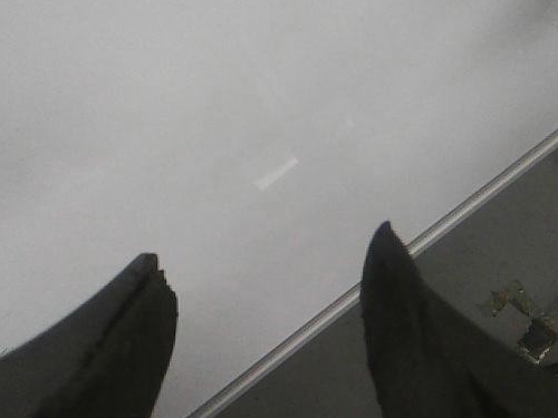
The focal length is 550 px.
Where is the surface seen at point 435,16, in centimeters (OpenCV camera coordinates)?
(10.8, -13.3, 37.3)

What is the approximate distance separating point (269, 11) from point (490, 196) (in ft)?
0.88

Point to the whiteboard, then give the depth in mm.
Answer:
[189, 70], 317 mm

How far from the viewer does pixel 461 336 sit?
0.09 m

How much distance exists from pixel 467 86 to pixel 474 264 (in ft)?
2.67

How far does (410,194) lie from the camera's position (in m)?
0.44

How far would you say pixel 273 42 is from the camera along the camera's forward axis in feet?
1.09

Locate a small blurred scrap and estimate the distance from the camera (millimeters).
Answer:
[538,339], 1093 millimeters

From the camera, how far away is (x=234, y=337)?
0.43 metres

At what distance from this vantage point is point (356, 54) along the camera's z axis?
0.36m

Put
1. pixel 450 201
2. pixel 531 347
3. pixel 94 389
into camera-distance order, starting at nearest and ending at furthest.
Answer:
pixel 94 389 → pixel 450 201 → pixel 531 347

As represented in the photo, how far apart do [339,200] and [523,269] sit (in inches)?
34.20

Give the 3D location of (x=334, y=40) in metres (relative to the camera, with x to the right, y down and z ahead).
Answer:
(0.036, -0.109, 0.349)

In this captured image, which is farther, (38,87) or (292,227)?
(292,227)

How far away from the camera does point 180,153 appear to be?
340mm

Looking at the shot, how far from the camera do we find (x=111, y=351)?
0.280 ft

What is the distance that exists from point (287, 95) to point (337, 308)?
19.3 centimetres

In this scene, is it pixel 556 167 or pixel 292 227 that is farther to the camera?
pixel 556 167

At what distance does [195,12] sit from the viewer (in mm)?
303
